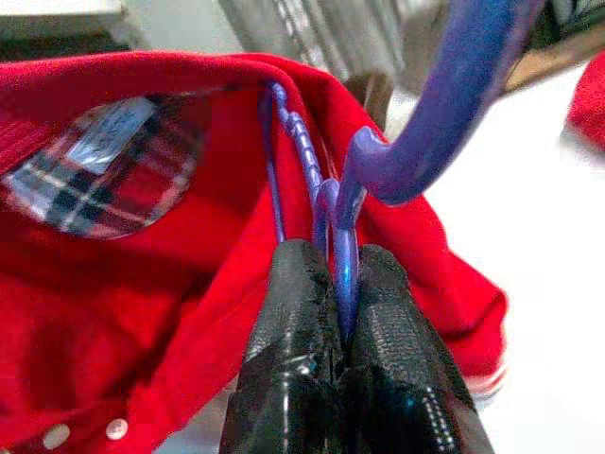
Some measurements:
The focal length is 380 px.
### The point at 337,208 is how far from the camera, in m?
The depth is 0.075 m.

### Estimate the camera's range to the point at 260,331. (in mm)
Close to 62 mm.

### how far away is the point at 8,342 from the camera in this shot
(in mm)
Estimated at 192 mm.

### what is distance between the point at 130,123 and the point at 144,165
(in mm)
Looks like 26 mm.

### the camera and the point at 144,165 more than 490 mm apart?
No.

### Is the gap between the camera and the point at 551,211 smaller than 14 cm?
No.

